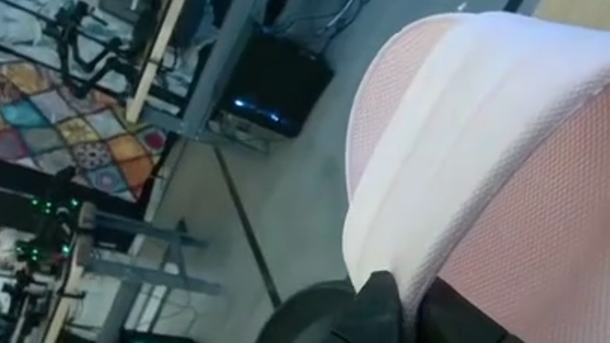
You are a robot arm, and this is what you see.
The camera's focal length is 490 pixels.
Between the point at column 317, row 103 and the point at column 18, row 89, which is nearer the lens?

The point at column 317, row 103 is closest.

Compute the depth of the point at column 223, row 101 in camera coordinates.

That's 8.8 feet.

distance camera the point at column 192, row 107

Depth: 9.3 feet.

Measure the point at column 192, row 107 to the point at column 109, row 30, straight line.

My estimate is 3.2 feet.

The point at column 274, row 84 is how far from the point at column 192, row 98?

Roughly 1.7 feet.

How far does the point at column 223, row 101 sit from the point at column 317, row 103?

Best guess: 1.7 feet.

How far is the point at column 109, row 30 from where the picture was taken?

It's about 11.0 feet away.

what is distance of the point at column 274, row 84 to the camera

Its depth is about 8.8 feet.

